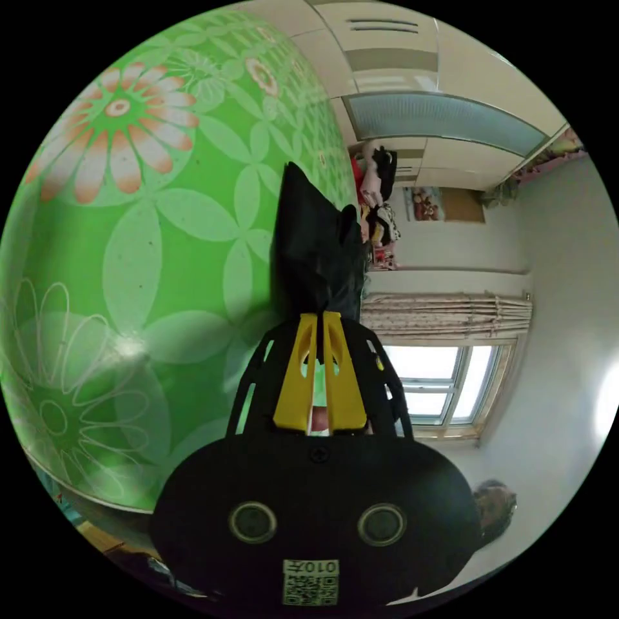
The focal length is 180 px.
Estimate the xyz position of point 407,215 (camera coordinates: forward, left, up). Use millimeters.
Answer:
(2382, -1529, 1609)

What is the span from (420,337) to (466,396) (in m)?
2.269

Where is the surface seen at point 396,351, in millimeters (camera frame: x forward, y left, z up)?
(3259, -1654, -677)

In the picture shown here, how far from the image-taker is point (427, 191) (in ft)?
6.871

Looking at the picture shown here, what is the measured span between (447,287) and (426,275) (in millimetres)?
388

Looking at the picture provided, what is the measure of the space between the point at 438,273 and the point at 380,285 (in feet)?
3.133

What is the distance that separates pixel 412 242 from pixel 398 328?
1382mm

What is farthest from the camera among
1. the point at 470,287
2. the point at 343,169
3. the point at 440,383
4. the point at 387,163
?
the point at 440,383

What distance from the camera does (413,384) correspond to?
10.935ft

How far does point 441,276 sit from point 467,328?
897 mm

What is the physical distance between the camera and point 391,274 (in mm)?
2647

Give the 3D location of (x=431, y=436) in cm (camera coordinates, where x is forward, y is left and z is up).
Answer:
(340.1, -303.2, -303.0)

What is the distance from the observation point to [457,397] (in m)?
2.955

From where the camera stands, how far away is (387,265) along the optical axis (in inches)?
105.08

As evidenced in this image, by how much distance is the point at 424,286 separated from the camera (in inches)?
96.12

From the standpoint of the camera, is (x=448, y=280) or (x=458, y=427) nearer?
(x=448, y=280)

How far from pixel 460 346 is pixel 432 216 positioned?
2.105 m

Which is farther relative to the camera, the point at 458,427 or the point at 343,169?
the point at 458,427

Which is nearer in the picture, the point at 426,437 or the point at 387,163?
the point at 387,163

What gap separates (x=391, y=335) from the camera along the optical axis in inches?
106.88

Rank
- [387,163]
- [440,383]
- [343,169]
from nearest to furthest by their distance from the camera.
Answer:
1. [343,169]
2. [387,163]
3. [440,383]

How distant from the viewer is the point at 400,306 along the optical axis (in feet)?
8.240

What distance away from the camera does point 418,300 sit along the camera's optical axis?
2360mm
